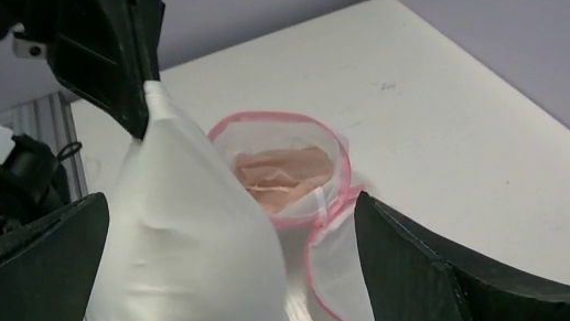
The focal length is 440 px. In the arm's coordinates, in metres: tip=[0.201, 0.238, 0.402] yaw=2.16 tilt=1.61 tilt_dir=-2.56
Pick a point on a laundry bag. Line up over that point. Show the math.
Laundry bag: pixel (335, 153)
Spot straight below the gripper: (251, 291)
Offset right in the picture ≈ 0.081 m
Offset up in the picture ≈ 0.271 m
Picture right, in the arm's axes = (cos(yaw), sin(yaw)) = (cos(2.16), sin(2.16)) = (-0.556, 0.831)
Picture up, in the arm's axes = (-sin(yaw), cos(yaw)) = (-0.831, -0.556)
Move = offset right · picture right + offset up · picture up = 0.081 · (-0.556, 0.831) + 0.271 · (-0.831, -0.556) = (-0.270, -0.083) m
Goal = tip + move = (0.201, 0.238) + (-0.270, -0.083) = (-0.069, 0.155) m
Distance to move = √((-0.270)² + (-0.083)²) = 0.282 m
Lined up already (within 0.02 m)? 0.282 ≥ 0.02, so no
